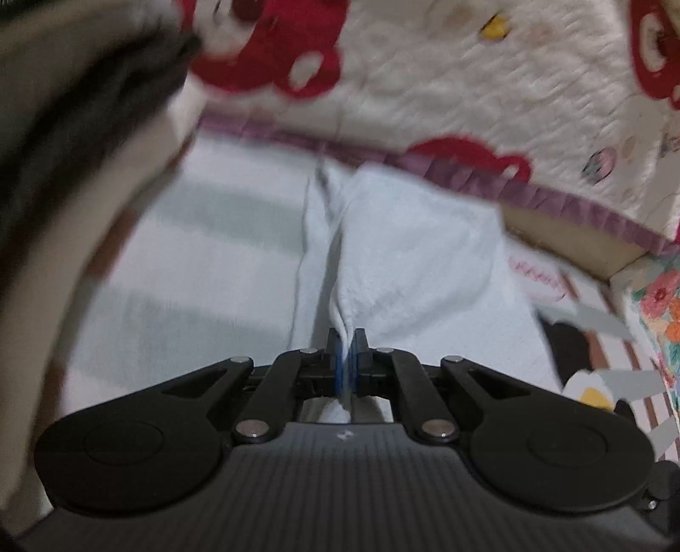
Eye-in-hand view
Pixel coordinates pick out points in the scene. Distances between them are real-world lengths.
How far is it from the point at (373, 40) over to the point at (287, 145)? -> 16.4 cm.
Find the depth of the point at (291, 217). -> 29.0 cm.
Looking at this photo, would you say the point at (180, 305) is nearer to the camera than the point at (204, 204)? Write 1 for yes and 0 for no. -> 1
